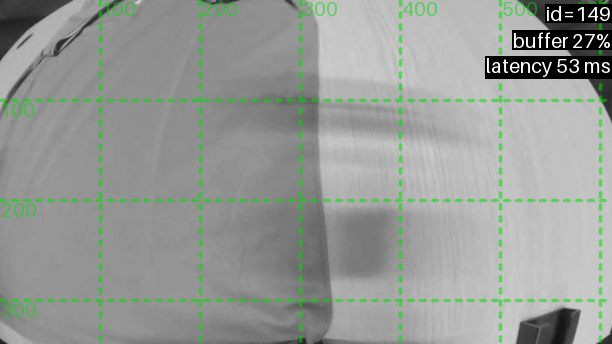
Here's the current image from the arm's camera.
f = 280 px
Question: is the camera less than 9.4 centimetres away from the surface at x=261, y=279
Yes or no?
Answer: no

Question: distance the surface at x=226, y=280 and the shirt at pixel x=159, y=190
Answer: They're about 7.0 centimetres apart.

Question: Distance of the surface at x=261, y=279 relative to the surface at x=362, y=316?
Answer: 5.8 centimetres

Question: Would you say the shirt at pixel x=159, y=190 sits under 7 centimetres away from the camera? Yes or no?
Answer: no

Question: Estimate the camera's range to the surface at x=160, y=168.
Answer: 14.9 centimetres from the camera.

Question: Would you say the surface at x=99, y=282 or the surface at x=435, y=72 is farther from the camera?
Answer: My answer is the surface at x=435, y=72.

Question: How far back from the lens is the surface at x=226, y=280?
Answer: Its depth is about 12.7 centimetres.

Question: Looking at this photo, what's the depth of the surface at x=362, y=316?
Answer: Depth: 12.4 centimetres.

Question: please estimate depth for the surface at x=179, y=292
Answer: Estimated at 12.4 centimetres.

